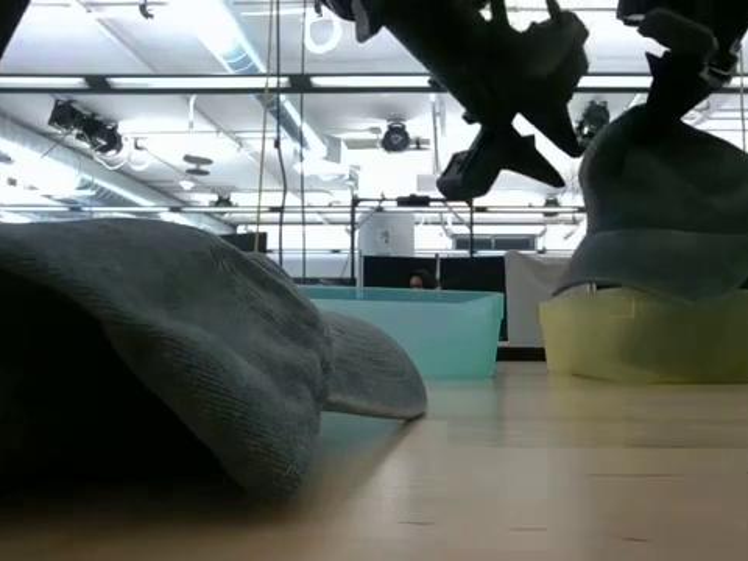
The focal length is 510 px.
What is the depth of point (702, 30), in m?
0.36
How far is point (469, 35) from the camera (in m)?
0.36
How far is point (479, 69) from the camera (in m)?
0.36
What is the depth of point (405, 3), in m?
0.34
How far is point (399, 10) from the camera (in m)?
0.35
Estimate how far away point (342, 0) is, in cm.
38.1
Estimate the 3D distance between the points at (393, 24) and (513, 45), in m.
0.09
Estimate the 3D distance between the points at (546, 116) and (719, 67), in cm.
21.2
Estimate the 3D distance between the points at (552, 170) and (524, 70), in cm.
10.9
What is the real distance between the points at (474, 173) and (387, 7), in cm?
12.6
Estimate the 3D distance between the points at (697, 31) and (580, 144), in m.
0.12
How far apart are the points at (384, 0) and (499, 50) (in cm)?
8.7
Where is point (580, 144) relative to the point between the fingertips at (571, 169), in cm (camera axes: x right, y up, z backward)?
0.7, 2.1, 0.6
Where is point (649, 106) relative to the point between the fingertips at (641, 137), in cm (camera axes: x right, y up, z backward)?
-0.2, 2.2, 2.3
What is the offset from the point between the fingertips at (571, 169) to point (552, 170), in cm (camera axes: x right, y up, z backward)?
-2.2, -0.6, 2.3
